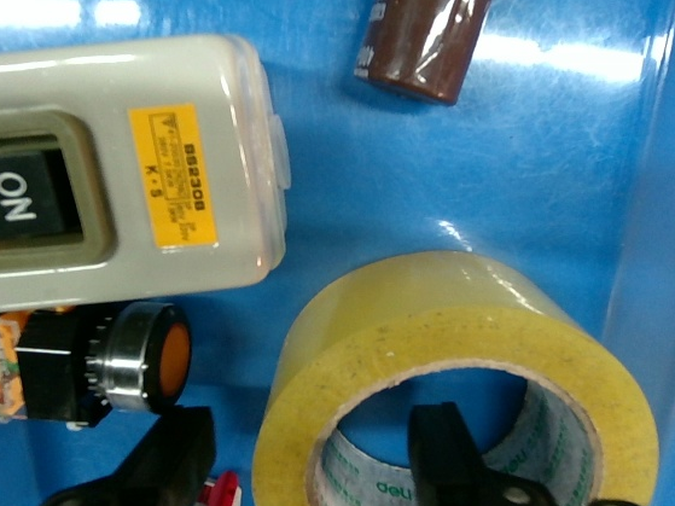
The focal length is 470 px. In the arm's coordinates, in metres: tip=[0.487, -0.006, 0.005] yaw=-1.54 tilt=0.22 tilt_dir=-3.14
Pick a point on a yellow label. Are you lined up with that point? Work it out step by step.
Yellow label: at (174, 178)
Spot straight below the gripper: (311, 432)
Gap right in the picture ≈ -0.023 m
Gap up in the picture ≈ 0.096 m
Picture right, in the arm's axes = (cos(yaw), sin(yaw)) = (cos(-1.54), sin(-1.54)) = (0.031, -1.000)
Picture up, in the arm's axes = (-sin(yaw), cos(yaw)) = (1.000, 0.031)
Move = gap right * picture right + gap up * picture up = -0.023 * (0.031, -1.000) + 0.096 * (1.000, 0.031) = (0.095, 0.026) m
Target = tip + move = (0.487, -0.006) + (0.095, 0.026) = (0.582, 0.020) m
Length of the move = sqrt(0.095^2 + 0.026^2) = 0.098 m
Lined up (within 0.02 m)? 0.098 >= 0.02, so no
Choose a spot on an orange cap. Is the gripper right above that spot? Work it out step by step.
Orange cap: at (109, 366)
Spot straight below the gripper: (311, 432)
Gap right in the picture ≈ -0.058 m
Gap up in the picture ≈ 0.037 m
Picture right, in the arm's axes = (cos(yaw), sin(yaw)) = (cos(-1.54), sin(-1.54)) = (0.031, -1.000)
Picture up, in the arm's axes = (-sin(yaw), cos(yaw)) = (1.000, 0.031)
Move = gap right * picture right + gap up * picture up = -0.058 * (0.031, -1.000) + 0.037 * (1.000, 0.031) = (0.035, 0.059) m
Target = tip + move = (0.487, -0.006) + (0.035, 0.059) = (0.522, 0.053) m
Length of the move = sqrt(0.035^2 + 0.059^2) = 0.069 m
Lined up (within 0.02 m)? 0.069 >= 0.02, so no
